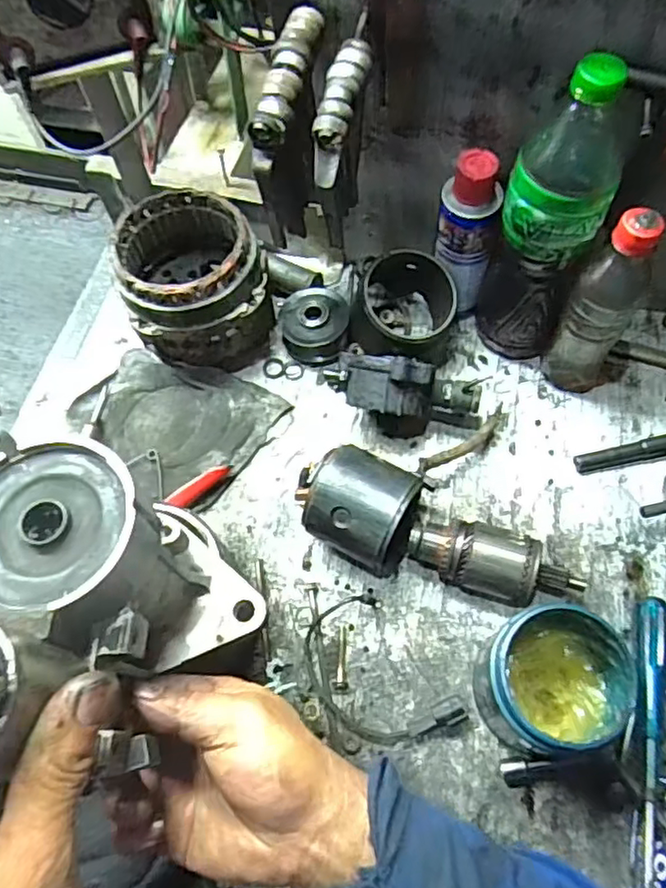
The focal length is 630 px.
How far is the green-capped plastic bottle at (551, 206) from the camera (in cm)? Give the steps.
Edges: (618, 55), (493, 352)
True size ≈ 25.7 cm
Size in the image = √((618 − 493)² + (352 − 55)²) = 322 px
Distance = focal length × true size ÷ size in the image = 630 × 25.7 ÷ 322 = 50.3 cm
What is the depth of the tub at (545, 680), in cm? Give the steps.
Edges: (473, 680), (636, 680)
True size ≈ 11.3 cm
Size in the image = 636 − 473 = 163 px
Distance = focal length × true size ÷ size in the image = 630 × 11.3 ÷ 163 = 43.7 cm
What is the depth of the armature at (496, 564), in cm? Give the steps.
Edges: (410, 537), (584, 592)
True size ≈ 14.5 cm
Size in the image = √((584 − 410)² + (592 − 537)²) = 182 px
Distance = focal length × true size ÷ size in the image = 630 × 14.5 ÷ 182 = 50.2 cm
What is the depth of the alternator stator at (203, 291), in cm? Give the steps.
Edges: (191, 189), (191, 366)
True size ≈ 16.2 cm
Size in the image = 366 − 189 = 177 px
Distance = focal length × true size ÷ size in the image = 630 × 16.2 ÷ 177 = 57.7 cm
